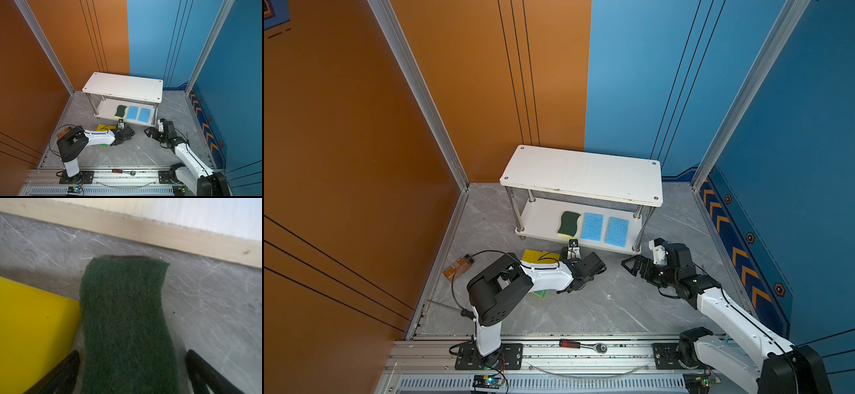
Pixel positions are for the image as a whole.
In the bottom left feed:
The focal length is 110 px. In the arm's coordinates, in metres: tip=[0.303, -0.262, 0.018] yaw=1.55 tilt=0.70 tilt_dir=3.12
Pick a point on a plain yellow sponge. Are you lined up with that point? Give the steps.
Plain yellow sponge: pixel (22, 325)
Spot straight below the gripper: (132, 357)
Gap right in the picture ≈ -0.078 m
Gap up in the picture ≈ 0.025 m
Picture right, in the arm's axes = (cos(yaw), sin(yaw)) = (cos(1.55), sin(1.55)) = (0.021, 1.000)
Picture up, in the arm's axes = (-sin(yaw), cos(yaw)) = (-1.000, 0.021)
Move = gap right × picture right + gap up × picture up = -0.078 × (0.021, 1.000) + 0.025 × (-1.000, 0.021) = (-0.027, -0.077) m
Target = tip + move = (0.303, -0.262) + (-0.027, -0.077) = (0.276, -0.339) m
Length of the move = √((-0.027)² + (-0.077)²) = 0.082 m
Lined up (within 0.02 m)? 0.082 ≥ 0.02, so no
